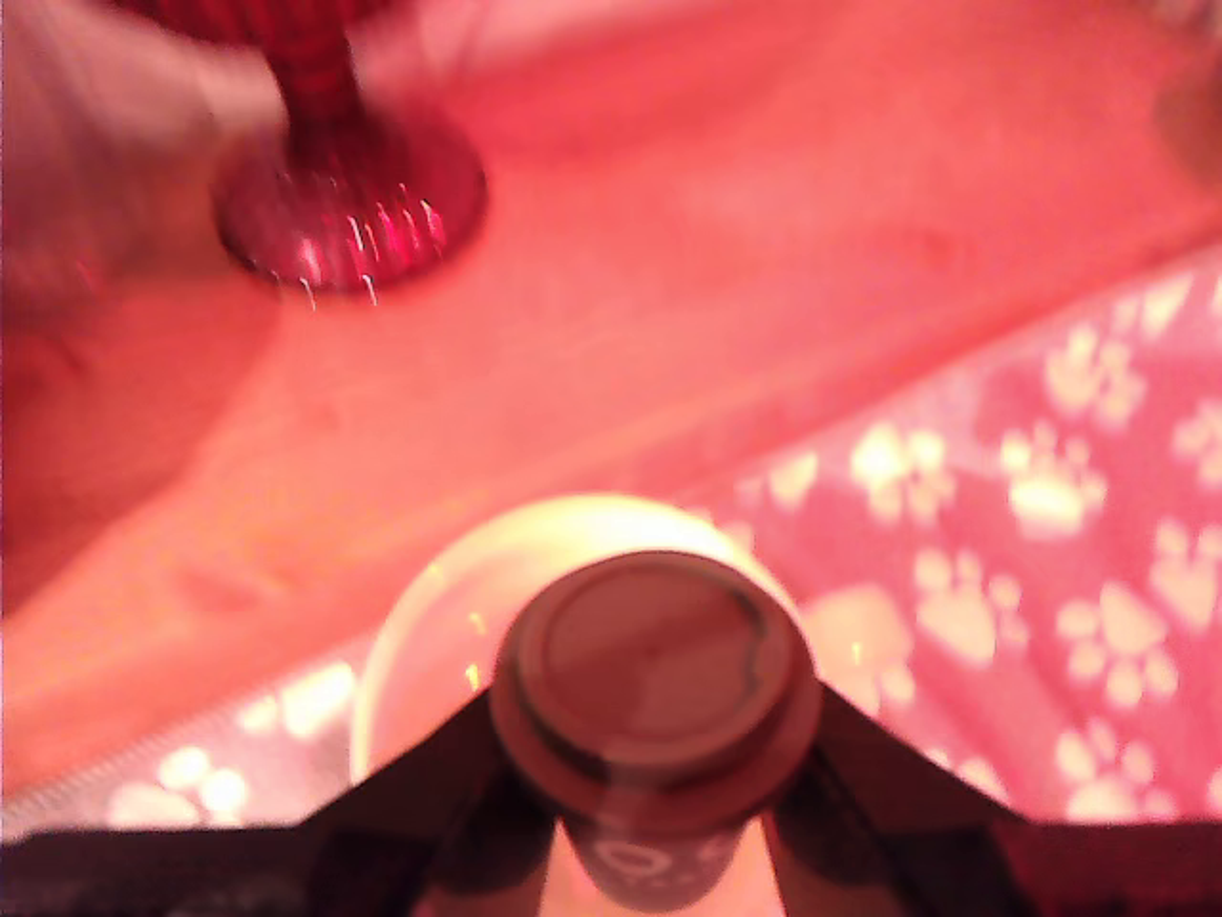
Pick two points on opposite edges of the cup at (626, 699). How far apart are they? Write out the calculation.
Actual span ≈ 3.2 cm
Edges: (518, 620), (769, 804)
Apparent span = sqrt((769 - 518)^2 + (804 - 620)^2) = 311 px
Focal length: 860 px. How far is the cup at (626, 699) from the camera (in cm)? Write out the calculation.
Distance = focal length * actual span / apparent span = 860 * 3.2 / 311 = 8.8 cm
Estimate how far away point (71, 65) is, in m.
0.272
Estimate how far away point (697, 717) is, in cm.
8.2
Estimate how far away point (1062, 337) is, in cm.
28.0
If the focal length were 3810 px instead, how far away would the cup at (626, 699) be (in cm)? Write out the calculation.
Distance = focal length * actual span / apparent span = 3810 * 3.2 / 311 = 39.2 cm
